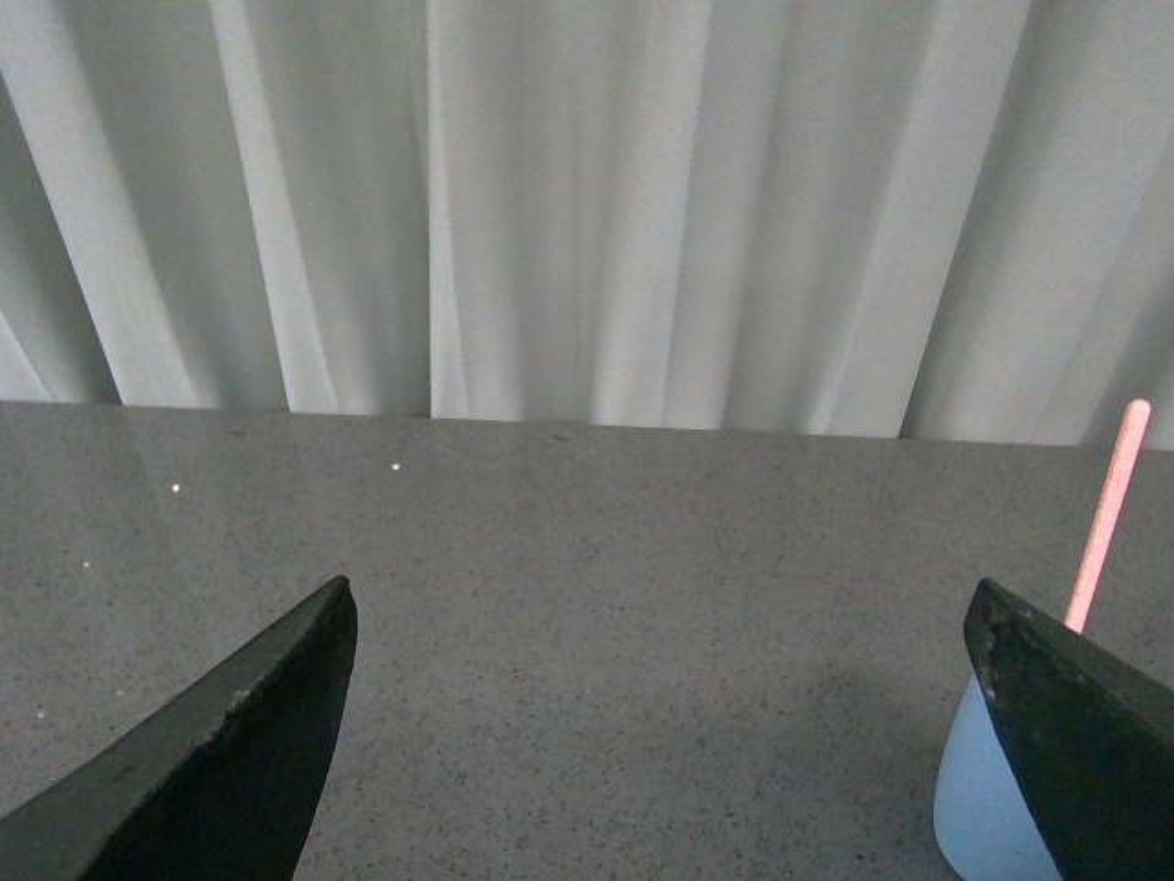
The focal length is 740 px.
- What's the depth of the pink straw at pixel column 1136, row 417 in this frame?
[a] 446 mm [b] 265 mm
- [b] 265 mm
